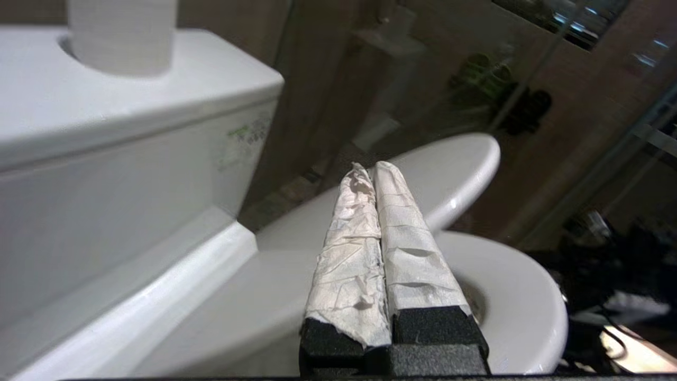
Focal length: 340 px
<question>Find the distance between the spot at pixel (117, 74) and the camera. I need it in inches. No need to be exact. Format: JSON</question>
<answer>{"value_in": 13}</answer>
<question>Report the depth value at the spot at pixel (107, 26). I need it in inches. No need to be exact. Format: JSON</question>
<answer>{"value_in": 13}</answer>
